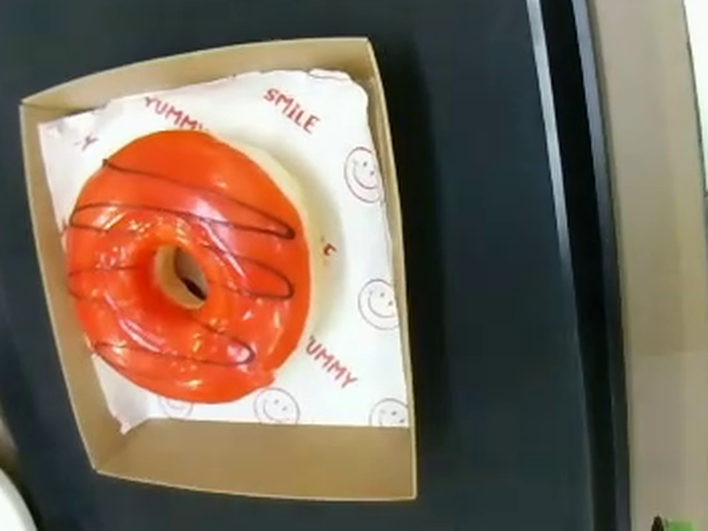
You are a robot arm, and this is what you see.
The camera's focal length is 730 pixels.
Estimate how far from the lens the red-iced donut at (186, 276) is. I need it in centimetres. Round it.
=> 25 centimeters
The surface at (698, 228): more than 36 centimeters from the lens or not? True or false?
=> false
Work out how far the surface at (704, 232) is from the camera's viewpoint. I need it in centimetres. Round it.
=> 22 centimeters
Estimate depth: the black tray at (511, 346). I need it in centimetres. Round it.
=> 25 centimeters
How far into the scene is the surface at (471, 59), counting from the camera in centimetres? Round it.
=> 23 centimeters
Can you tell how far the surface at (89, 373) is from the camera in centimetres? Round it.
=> 27 centimeters
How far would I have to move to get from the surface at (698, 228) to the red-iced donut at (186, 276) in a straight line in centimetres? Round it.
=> 17 centimeters
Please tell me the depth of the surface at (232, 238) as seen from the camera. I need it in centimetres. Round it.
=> 23 centimeters
